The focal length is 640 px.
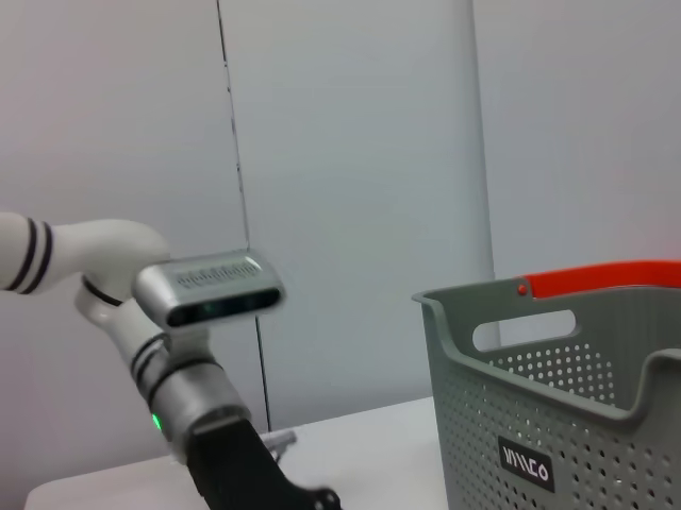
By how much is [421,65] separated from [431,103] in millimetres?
54

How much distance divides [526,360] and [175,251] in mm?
470

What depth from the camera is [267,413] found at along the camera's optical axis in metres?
0.909

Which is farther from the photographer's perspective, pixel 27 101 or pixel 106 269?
pixel 27 101

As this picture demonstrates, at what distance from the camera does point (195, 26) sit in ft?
2.702

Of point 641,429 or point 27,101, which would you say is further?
point 27,101

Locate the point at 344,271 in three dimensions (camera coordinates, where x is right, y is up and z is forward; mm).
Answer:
(-3, -20, 912)

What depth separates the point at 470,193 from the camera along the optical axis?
3.106ft

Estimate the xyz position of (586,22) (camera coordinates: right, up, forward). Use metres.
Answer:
(0.264, 0.258, 0.715)

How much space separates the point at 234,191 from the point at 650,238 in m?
0.503

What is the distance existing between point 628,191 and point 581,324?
0.163 m

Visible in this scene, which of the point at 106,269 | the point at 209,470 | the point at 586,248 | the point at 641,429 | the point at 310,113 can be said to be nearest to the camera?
the point at 641,429

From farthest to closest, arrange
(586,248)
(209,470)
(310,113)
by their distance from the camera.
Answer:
(310,113), (586,248), (209,470)

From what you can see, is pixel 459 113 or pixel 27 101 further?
pixel 459 113

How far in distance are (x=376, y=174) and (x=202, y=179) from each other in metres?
0.239

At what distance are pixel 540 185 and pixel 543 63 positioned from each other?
0.488ft

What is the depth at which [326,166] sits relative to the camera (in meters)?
0.888

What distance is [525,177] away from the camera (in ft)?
2.787

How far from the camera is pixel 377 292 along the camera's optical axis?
0.928m

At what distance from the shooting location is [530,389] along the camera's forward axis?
37.8cm

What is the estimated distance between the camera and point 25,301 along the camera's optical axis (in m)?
0.791

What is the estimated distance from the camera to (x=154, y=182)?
0.830m

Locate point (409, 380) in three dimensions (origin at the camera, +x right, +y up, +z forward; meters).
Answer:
(0.093, -0.184, 0.955)
